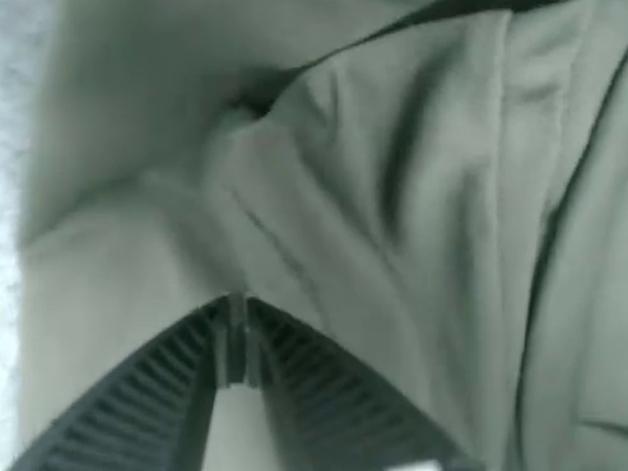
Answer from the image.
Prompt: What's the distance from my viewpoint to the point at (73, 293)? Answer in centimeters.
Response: 14.2 cm

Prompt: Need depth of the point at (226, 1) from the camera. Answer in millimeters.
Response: 107 mm

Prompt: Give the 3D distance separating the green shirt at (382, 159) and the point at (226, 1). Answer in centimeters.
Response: 4.6 cm

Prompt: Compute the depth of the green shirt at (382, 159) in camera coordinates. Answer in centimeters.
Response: 12.6 cm

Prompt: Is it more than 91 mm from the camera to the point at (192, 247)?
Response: yes

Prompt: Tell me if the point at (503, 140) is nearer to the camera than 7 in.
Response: yes

